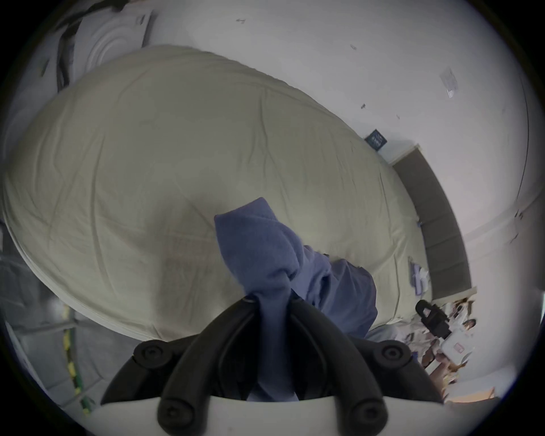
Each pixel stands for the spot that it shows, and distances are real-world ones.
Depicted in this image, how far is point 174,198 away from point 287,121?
0.461m

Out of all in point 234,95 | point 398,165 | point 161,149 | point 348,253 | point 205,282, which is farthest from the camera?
point 398,165

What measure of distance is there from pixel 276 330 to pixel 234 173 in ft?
0.980

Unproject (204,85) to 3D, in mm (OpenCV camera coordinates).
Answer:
(-248, -484, 420)

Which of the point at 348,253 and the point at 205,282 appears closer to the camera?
the point at 205,282

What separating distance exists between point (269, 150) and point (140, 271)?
37.7cm

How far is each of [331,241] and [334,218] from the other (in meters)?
0.067

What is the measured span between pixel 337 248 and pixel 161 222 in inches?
14.25

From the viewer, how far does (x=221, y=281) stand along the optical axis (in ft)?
0.742

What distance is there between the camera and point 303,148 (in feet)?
1.510

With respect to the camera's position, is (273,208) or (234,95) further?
(234,95)

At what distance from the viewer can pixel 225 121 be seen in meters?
0.372

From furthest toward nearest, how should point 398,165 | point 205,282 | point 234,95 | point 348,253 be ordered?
point 398,165, point 234,95, point 348,253, point 205,282

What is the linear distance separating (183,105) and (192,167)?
0.247 meters

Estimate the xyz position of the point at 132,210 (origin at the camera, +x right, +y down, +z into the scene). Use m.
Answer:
(-0.233, -0.013, 0.203)

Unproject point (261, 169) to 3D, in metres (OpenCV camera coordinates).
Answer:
(-0.026, -0.112, 0.351)

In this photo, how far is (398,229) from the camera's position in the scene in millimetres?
558

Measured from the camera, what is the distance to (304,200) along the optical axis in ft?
1.207

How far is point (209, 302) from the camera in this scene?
20.5 cm

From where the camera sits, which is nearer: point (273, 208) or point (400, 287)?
point (273, 208)

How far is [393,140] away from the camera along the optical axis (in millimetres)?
1039

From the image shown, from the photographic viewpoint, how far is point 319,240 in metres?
0.341

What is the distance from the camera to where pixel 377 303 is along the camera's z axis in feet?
1.150
